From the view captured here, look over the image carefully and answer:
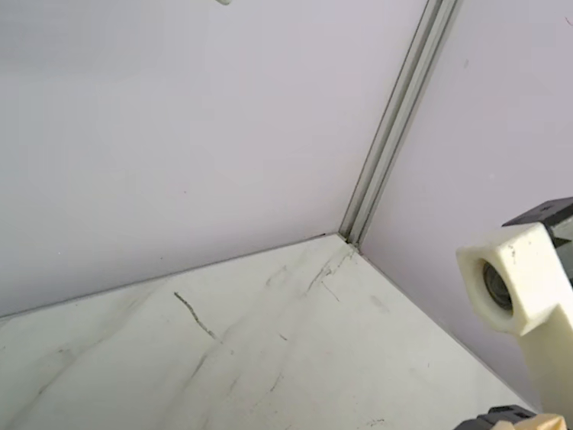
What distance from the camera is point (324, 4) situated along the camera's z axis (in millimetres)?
563

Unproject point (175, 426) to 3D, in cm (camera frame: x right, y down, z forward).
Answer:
(-8.5, 16.3, 44.9)

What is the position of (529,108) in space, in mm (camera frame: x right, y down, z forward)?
(302, -126, 600)

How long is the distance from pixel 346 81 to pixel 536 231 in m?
0.518

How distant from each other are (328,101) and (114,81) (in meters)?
0.253

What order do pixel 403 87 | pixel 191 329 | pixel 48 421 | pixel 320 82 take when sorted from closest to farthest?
pixel 48 421, pixel 191 329, pixel 320 82, pixel 403 87

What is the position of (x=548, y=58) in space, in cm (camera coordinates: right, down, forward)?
(31.5, -17.9, 57.7)

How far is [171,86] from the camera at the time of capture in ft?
1.673

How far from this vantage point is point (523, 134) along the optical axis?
0.609 m

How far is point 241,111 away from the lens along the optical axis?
574 mm

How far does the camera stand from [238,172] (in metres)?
0.615

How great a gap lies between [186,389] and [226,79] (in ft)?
0.896

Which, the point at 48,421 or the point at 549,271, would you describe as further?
the point at 48,421

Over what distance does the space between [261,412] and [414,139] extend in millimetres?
420

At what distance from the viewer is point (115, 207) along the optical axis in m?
0.538

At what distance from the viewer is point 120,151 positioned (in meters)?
0.514

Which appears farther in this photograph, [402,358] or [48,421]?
[402,358]

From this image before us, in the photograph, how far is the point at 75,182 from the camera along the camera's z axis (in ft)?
1.647

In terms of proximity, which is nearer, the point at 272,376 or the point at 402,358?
the point at 272,376

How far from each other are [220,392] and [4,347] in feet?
0.549

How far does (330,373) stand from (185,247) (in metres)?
0.212

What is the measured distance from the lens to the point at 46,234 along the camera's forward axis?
511mm

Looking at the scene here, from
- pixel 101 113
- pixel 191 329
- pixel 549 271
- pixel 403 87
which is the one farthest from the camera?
pixel 403 87
